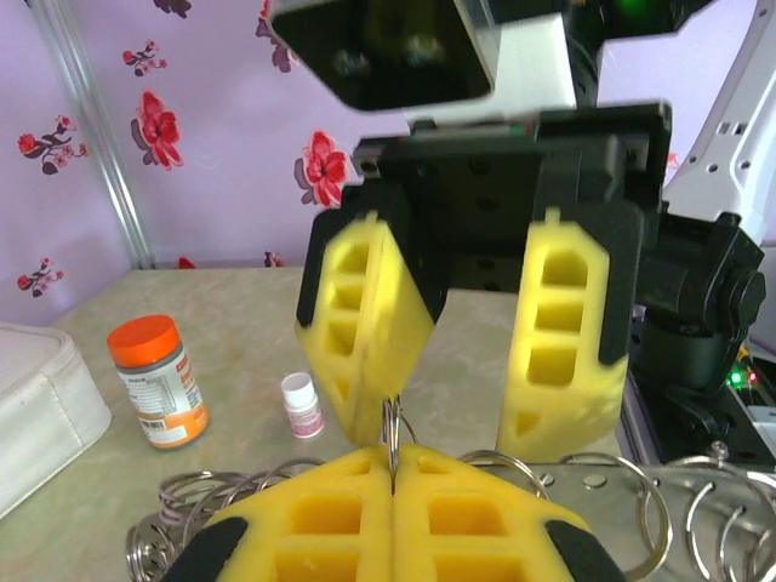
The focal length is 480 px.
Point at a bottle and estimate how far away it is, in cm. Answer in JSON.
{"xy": [147, 351], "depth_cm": 36.8}
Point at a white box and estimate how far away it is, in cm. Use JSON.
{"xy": [55, 415], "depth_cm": 39.0}
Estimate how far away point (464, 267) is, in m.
0.177
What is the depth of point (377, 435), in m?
0.135
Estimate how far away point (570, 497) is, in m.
0.323
